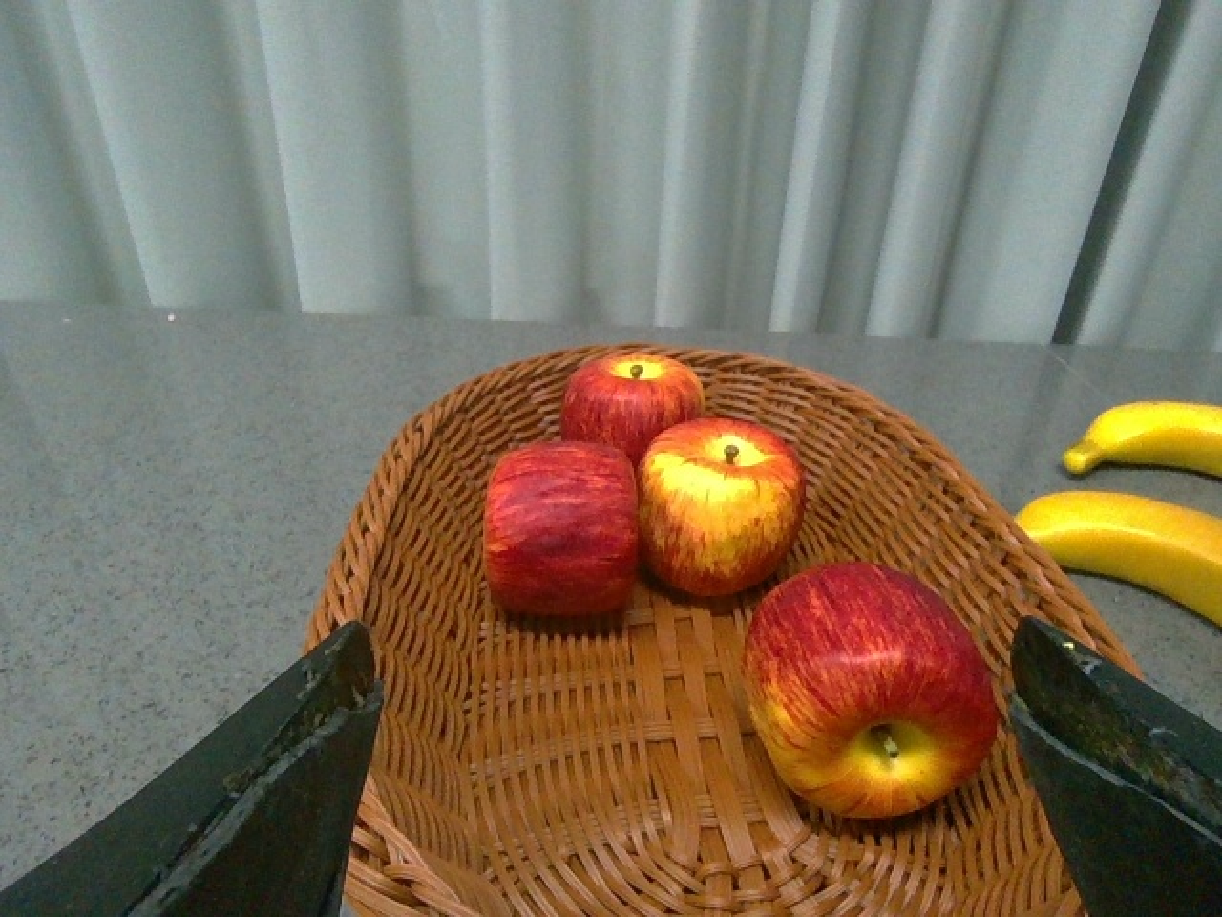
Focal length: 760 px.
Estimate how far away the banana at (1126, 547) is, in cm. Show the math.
True size ≈ 4.1 cm
Endpoints: (1115, 578), (1145, 497)
Size in the image = √((1145 − 1115)² + (578 − 497)²) = 86 px
Distance = focal length × true size ÷ size in the image = 760 × 4.1 ÷ 86 = 36.2 cm
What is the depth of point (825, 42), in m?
0.55
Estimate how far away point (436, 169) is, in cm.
63.6
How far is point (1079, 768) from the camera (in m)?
0.09
